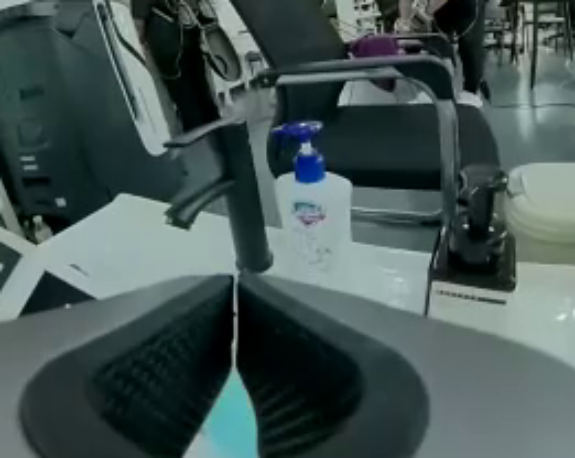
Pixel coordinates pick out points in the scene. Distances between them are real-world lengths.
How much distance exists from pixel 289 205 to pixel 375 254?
12.1cm

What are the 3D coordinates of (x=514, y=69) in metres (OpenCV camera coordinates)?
(2.280, -1.378, 2.715)

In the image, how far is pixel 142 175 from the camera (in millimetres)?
1363

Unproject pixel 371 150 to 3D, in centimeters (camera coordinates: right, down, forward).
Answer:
(18.6, -16.4, 71.4)

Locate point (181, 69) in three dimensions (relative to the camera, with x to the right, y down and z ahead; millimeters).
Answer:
(-742, -1093, 2058)

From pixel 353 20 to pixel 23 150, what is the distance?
197.31 inches

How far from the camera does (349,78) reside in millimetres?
535

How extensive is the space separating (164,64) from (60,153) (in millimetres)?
1235

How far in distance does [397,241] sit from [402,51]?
624 millimetres

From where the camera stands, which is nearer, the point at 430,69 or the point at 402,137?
the point at 430,69

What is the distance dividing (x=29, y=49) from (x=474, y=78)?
7.844ft

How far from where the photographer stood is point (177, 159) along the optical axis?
5.286ft

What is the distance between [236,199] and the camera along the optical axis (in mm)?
345

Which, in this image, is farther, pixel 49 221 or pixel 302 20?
pixel 49 221

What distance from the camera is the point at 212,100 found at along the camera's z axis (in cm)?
236.1

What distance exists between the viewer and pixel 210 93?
2320 mm

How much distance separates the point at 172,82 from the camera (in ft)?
6.91

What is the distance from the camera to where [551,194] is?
51.7cm

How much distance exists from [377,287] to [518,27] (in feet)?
13.07

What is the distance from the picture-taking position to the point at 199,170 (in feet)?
5.99

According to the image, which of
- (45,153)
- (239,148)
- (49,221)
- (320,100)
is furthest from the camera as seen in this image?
(49,221)

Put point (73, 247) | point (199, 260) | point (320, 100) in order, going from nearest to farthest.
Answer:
1. point (199, 260)
2. point (73, 247)
3. point (320, 100)

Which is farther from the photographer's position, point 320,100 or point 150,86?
point 150,86
